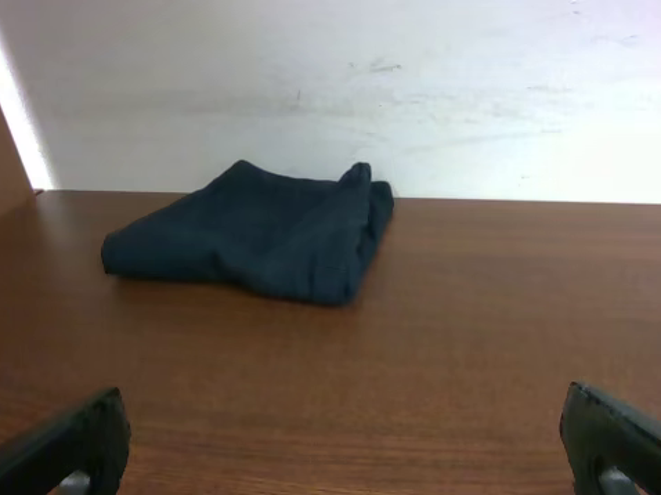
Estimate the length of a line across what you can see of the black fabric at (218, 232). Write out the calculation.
Actual span ≈ 28.4 cm
Opposite edges: (115, 231), (382, 234)
Span in pixels = √((382 - 115)² + (234 - 231)²) = 267 px
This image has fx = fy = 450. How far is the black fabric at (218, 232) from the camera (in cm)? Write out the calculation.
Distance from the camera = focal length × actual span / span in pixels = 450 × 28.4 / 267 = 47.9 cm
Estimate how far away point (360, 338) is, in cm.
37.8
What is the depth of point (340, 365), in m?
0.348
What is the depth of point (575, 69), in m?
0.524
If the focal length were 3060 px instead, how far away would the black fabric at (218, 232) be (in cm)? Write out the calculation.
Distance from the camera = focal length × actual span / span in pixels = 3060 × 28.4 / 267 = 325.5 cm
